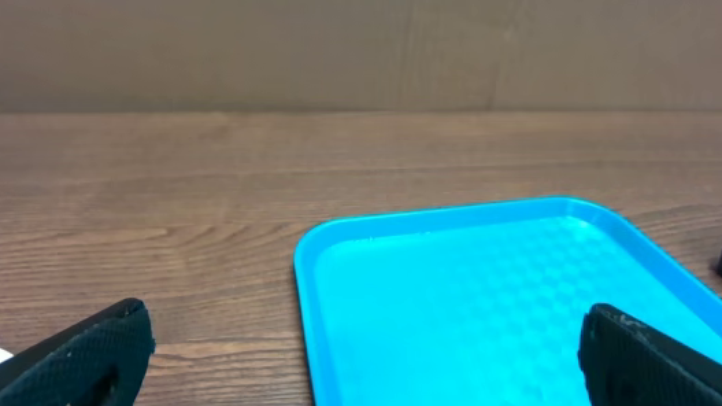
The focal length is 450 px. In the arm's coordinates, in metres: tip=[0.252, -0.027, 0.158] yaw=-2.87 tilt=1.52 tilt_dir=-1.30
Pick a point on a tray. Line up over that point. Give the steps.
Tray: pixel (451, 292)
Where the gripper would land: below the image
Error right in the image ≈ 0.077 m
Error up in the image ≈ 0.178 m
Image right, in the arm's axes = (cos(yaw), sin(yaw)) = (cos(-2.87), sin(-2.87)) = (-0.963, -0.268)
Image up, in the arm's axes = (-sin(yaw), cos(yaw)) = (0.268, -0.963)
Move = error right · image right + error up · image up = 0.077 · (-0.963, -0.268) + 0.178 · (0.268, -0.963) = (-0.026, -0.192) m
Goal = tip + move = (0.252, -0.027) + (-0.026, -0.192) = (0.226, -0.219) m
Length of the move = √((-0.026)² + (-0.192)²) = 0.194 m
Lined up before the move (within 0.02 m)? 0.194 ≥ 0.02, so no
